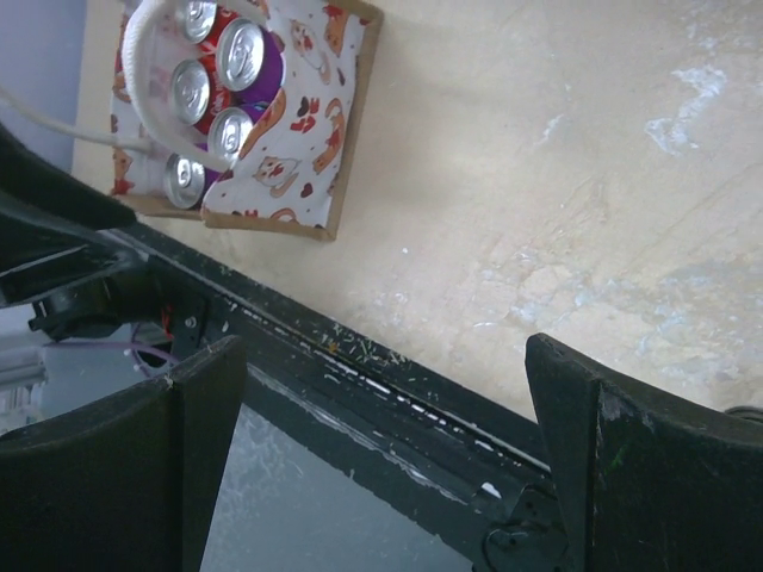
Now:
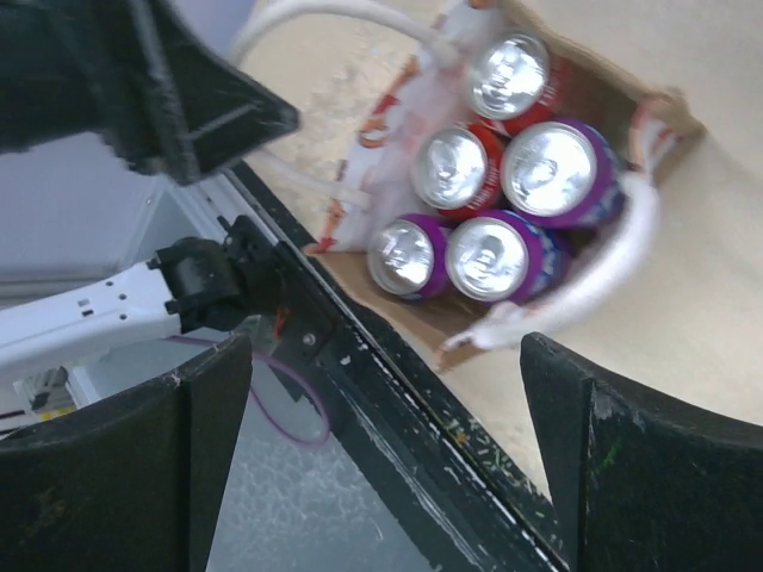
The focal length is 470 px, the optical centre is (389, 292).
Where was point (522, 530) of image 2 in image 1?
[397, 396]
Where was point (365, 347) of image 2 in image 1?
[235, 306]
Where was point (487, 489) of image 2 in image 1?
[359, 375]
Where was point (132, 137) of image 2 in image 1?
moved
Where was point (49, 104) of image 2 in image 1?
moved
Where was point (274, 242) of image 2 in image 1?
[145, 258]
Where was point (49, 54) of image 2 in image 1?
moved
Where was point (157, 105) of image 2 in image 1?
moved
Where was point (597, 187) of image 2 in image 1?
[275, 50]
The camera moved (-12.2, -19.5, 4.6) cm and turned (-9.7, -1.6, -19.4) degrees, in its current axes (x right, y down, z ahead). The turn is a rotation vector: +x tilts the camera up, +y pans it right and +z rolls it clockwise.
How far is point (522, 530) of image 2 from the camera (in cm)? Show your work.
In image 1: (397, 396)
Lens distortion: small
With the camera's turn undone = (397, 396) rotated by (9.7, 1.6, 19.4) degrees = (389, 315)
Parallax in y = 315 − 530 = -215 px
Pixels from centre = 315 − 292 = 23 px
Depth = (focal length × move down − pixels from centre × move ahead) ÷ parallax = (470 × (-19.5) − 23 × 4.6) ÷ (-215) = (-9165 − 105.8) ÷ (-215) = -9270.8 ÷ (-215) = 43.1 cm
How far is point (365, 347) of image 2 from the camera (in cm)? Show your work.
In image 1: (235, 306)
Lens distortion: small
With the camera's turn undone = (235, 306) rotated by (9.7, 1.6, 19.4) degrees = (264, 177)
Parallax in y = 177 − 347 = -170 px
Pixels from centre = 177 − 292 = -115 px
Depth = (focal length × move down − pixels from centre × move ahead) ÷ parallax = (470 × (-19.5) − (-115) × 4.6) ÷ (-170) = (-9165 − (-529)) ÷ (-170) = -8636 ÷ (-170) = 50.8 cm
